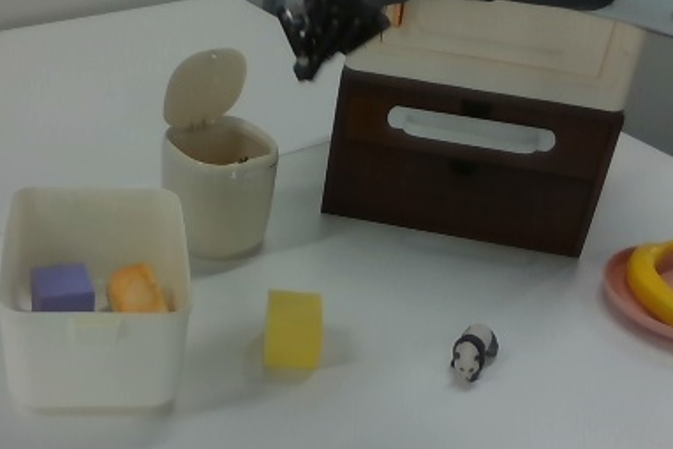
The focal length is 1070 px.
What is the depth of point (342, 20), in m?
1.069
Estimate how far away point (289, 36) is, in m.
1.060
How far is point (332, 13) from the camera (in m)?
1.054
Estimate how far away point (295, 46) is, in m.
1.077
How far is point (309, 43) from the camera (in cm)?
111.2
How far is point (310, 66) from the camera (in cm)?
111.8
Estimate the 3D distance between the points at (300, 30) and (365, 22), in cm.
7.2
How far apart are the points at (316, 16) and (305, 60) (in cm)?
7.0
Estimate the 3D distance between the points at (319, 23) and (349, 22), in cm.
3.4
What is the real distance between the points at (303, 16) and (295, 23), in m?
0.012
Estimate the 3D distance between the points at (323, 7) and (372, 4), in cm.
5.0
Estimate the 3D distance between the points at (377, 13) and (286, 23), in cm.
9.0
